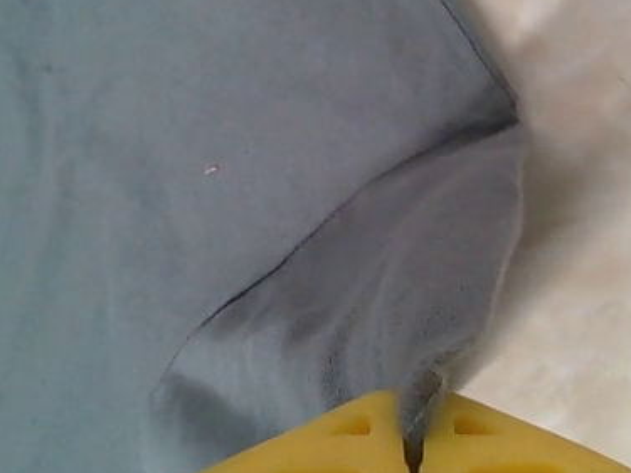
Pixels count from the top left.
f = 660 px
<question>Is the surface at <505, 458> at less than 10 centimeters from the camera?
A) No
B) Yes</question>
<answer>B</answer>
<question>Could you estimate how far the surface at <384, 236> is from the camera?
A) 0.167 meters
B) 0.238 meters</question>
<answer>B</answer>
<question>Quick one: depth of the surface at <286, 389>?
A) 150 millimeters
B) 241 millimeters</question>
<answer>B</answer>
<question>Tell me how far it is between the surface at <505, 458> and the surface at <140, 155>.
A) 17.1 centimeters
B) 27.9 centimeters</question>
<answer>B</answer>
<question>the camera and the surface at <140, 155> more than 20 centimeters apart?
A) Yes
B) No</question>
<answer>A</answer>
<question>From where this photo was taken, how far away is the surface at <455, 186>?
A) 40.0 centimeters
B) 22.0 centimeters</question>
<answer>B</answer>
